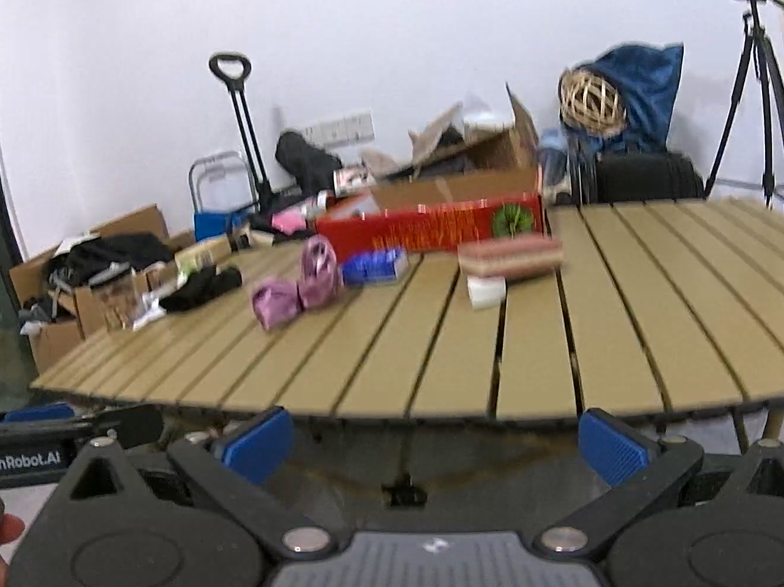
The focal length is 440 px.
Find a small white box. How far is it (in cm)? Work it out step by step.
Pixel: (486, 290)
Opposite edges: (468, 292), (506, 292)
Span in pixels = 506 - 468 = 38 px
Real span ~ 4.1 cm
Depth = focal length * real span / span in pixels = 440 * 4.1 / 38 = 47.5 cm
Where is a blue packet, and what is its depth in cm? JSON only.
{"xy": [374, 265], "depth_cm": 54.9}
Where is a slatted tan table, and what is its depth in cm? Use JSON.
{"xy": [612, 329], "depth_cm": 35.9}
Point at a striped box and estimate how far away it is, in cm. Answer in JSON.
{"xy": [509, 257], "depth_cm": 46.0}
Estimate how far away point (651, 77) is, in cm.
94.0
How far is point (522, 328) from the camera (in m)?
0.390
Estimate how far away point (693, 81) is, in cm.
107.4
